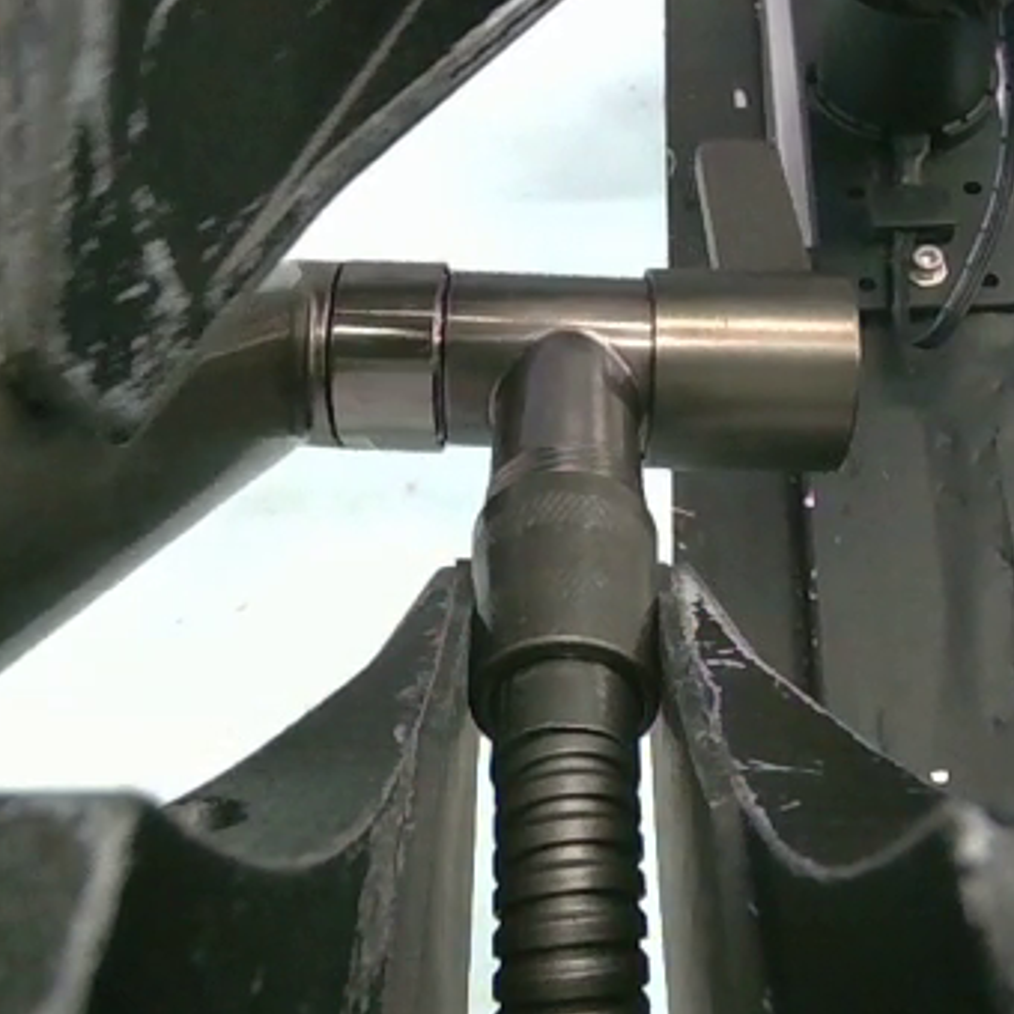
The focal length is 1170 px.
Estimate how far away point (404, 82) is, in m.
0.105
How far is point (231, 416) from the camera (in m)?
0.141
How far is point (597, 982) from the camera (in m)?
0.108
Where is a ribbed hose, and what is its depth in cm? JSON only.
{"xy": [568, 887], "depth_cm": 11.2}
